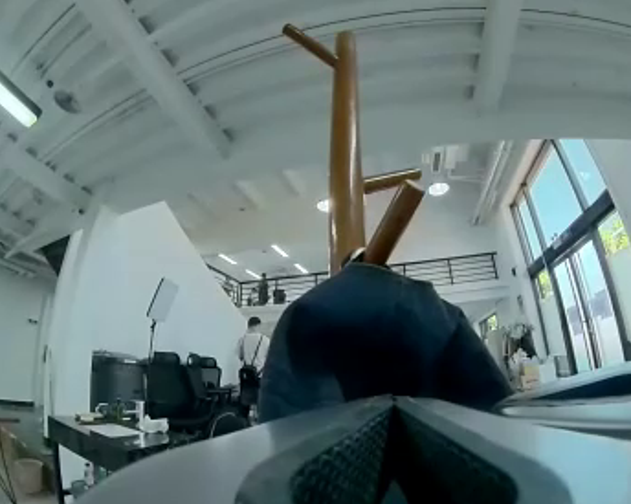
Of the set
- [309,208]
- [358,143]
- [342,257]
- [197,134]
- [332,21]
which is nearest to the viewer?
[342,257]

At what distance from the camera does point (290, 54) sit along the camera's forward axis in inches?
60.36

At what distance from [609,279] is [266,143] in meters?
4.682

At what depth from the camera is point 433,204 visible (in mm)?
6247

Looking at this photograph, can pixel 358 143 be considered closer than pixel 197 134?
Yes

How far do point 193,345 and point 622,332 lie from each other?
6.588 m

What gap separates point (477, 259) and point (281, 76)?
600.6 cm

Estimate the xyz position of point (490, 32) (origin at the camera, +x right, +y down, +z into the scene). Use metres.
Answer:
(0.874, -1.244, 1.079)

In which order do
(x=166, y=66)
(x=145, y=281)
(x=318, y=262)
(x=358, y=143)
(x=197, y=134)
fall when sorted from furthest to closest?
1. (x=318, y=262)
2. (x=145, y=281)
3. (x=197, y=134)
4. (x=166, y=66)
5. (x=358, y=143)

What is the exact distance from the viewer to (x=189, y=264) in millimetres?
4872

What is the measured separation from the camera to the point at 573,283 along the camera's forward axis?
11.250ft

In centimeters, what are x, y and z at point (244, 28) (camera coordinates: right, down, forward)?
(-47.3, -126.8, 138.9)

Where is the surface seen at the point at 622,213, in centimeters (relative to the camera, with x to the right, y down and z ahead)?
(347.8, -49.2, 194.1)

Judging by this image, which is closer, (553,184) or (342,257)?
(342,257)

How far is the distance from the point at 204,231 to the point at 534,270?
7639mm

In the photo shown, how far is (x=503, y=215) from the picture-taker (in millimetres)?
5477

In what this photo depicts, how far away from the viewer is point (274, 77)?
5.565 feet

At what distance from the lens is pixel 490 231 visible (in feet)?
18.876

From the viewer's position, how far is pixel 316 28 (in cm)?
136.3

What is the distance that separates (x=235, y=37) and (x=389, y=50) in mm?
916

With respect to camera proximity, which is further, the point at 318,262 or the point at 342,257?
the point at 318,262

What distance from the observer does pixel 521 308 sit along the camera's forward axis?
15.732 feet

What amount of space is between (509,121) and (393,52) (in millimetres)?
919
